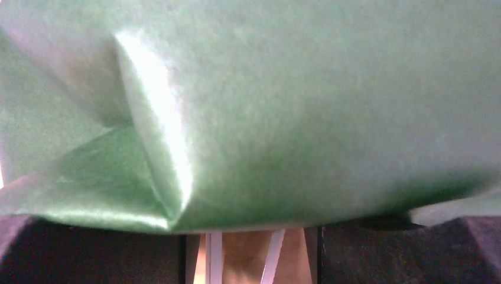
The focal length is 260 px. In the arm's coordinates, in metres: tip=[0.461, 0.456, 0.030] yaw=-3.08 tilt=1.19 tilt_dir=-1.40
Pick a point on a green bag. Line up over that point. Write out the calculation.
Green bag: pixel (237, 115)
Where the gripper would land: (252, 172)
Gap right in the picture ≈ 0.021 m, ignoring height (the point only appears left of the landing spot because of the viewpoint)
Gap up in the picture ≈ -0.003 m
Picture right, in the arm's axes = (cos(yaw), sin(yaw)) = (cos(-3.08), sin(-3.08)) = (-0.998, -0.062)
Picture up, in the arm's axes = (-sin(yaw), cos(yaw)) = (0.062, -0.998)
Move = gap right × picture right + gap up × picture up = 0.021 × (-0.998, -0.062) + (-0.003) × (0.062, -0.998) = (-0.021, 0.002) m
Target = tip + move = (0.461, 0.456) + (-0.021, 0.002) = (0.440, 0.458) m
Length of the move = √((-0.021)² + 0.002²) = 0.021 m
Lined up to begin with (within 0.02 m)? 0.021 ≥ 0.02, so no
